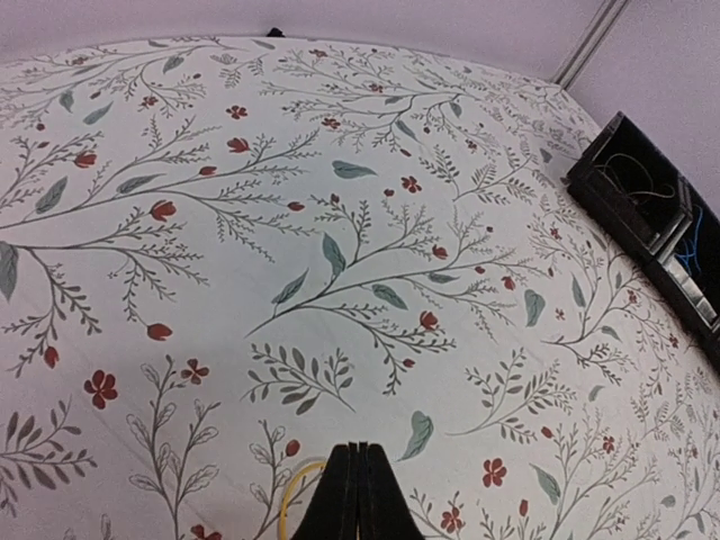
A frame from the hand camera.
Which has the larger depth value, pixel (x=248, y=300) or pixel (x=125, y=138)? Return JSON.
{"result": "pixel (x=125, y=138)"}
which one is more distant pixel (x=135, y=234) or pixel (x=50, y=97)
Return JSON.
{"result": "pixel (x=50, y=97)"}
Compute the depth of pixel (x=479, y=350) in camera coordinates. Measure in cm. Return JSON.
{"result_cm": 21.4}
